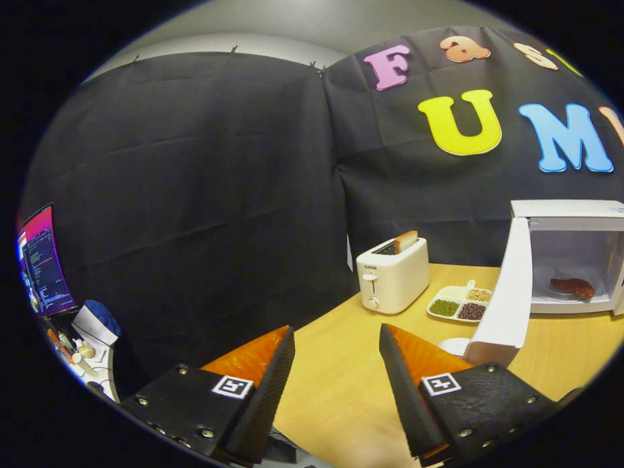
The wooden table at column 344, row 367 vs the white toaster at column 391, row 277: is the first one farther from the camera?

no

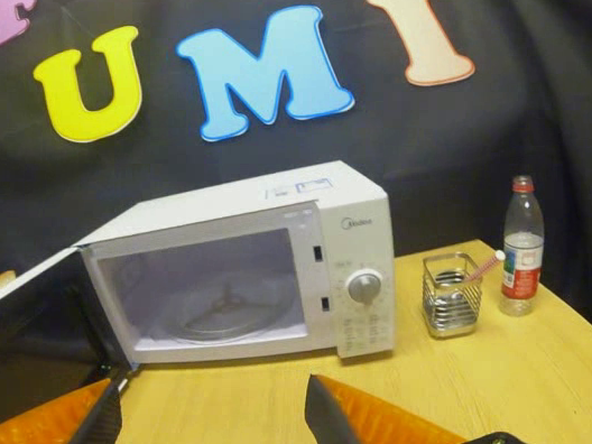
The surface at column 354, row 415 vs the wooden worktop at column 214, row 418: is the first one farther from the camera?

no

